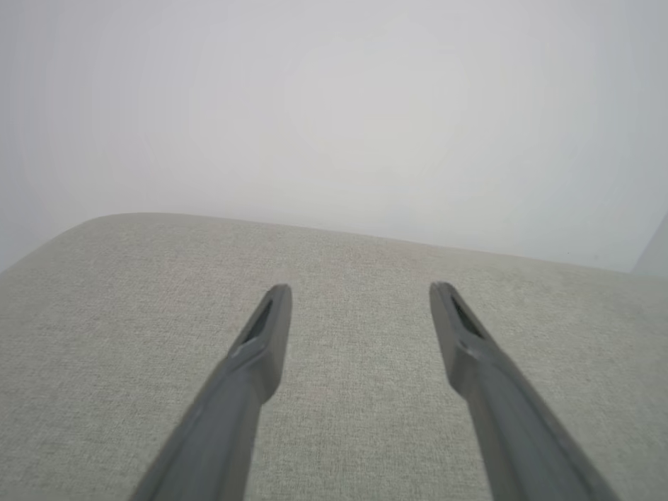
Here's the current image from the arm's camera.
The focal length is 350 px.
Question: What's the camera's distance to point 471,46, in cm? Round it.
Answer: approx. 52cm

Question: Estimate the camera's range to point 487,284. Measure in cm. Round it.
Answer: approx. 41cm

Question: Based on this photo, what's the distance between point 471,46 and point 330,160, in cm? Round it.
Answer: approx. 30cm

